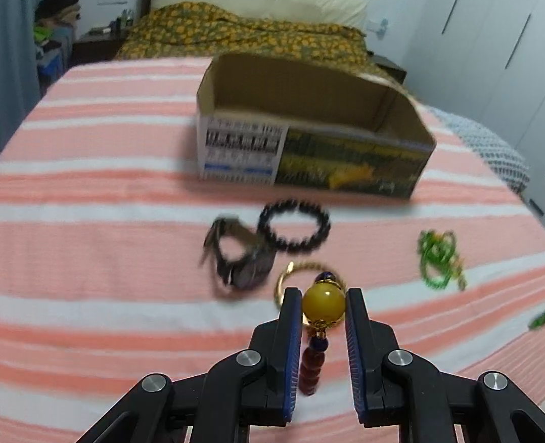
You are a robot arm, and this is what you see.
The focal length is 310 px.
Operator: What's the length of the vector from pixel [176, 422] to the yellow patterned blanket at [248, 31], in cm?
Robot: 223.1 centimeters
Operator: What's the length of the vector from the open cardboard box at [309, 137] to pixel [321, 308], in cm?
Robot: 23.4 centimeters
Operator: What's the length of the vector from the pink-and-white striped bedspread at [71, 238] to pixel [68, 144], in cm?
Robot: 17.6 centimeters
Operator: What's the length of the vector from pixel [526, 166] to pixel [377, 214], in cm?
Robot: 98.0 centimeters
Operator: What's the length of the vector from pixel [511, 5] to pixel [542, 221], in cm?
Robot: 159.9 centimeters
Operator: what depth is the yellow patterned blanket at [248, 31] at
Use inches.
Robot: 72.6 inches
